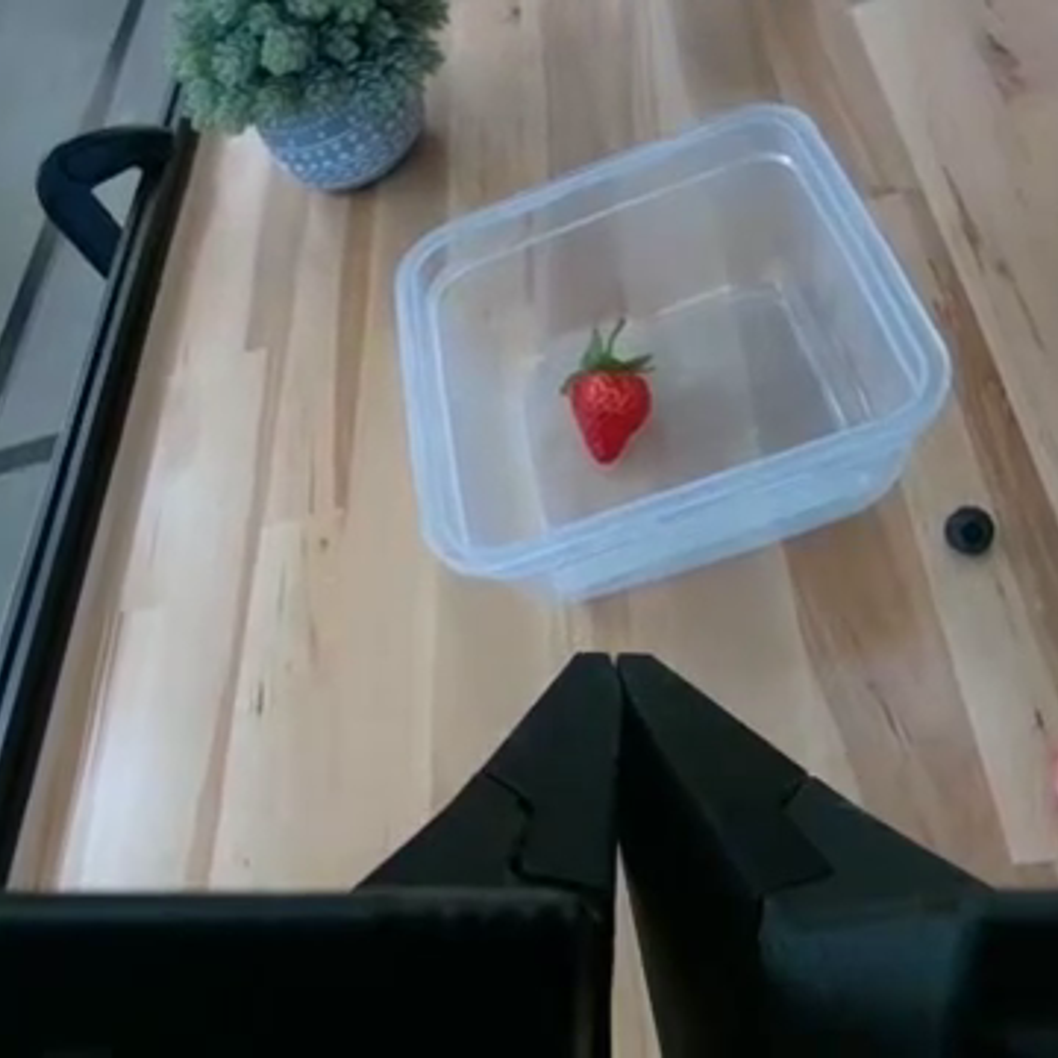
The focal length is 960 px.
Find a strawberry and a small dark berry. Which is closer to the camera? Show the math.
Strawberry: pixel (609, 395), depth ~ 35.8 cm
Small dark berry: pixel (968, 524), depth ~ 30.9 cm
Comparison: 30.9 < 35.8
Answer: small dark berry
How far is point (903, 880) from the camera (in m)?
0.059
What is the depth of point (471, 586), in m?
0.367
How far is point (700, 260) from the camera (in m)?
0.398
